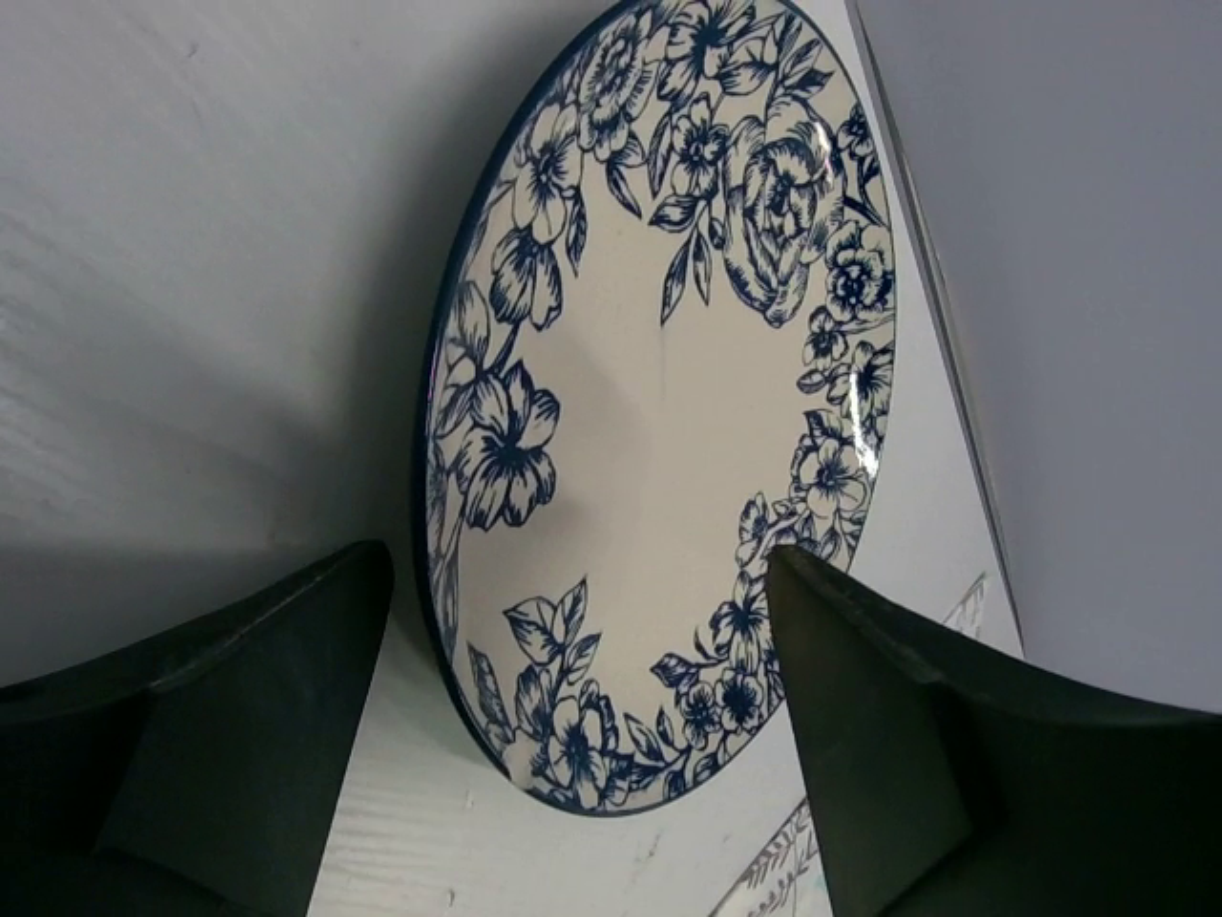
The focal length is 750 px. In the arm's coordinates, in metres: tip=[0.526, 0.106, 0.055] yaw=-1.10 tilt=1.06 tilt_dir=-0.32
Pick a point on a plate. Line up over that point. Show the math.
Plate: at (659, 367)
Going straight down, the gripper lands at: (500, 534)
Error right in the image ≈ 0.059 m
Error up in the image ≈ 0.032 m
Image right, in the arm's axes = (cos(yaw), sin(yaw)) = (cos(-1.10), sin(-1.10)) = (0.454, -0.891)
Image up, in the arm's axes = (-sin(yaw), cos(yaw)) = (0.891, 0.454)
Move = error right · image right + error up · image up = 0.059 · (0.454, -0.891) + 0.032 · (0.891, 0.454) = (0.055, -0.038) m
Goal = tip + move = (0.526, 0.106) + (0.055, -0.038) = (0.581, 0.068) m
Distance to move = √(0.055² + (-0.038)²) = 0.067 m
Lined up before the move (within 0.02 m)? 0.067 ≥ 0.02, so no
